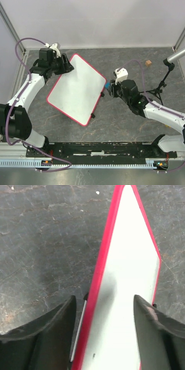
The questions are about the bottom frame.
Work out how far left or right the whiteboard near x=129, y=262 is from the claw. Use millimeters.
right: 27 millimeters

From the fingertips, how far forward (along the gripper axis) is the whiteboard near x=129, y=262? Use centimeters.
4.6 centimeters

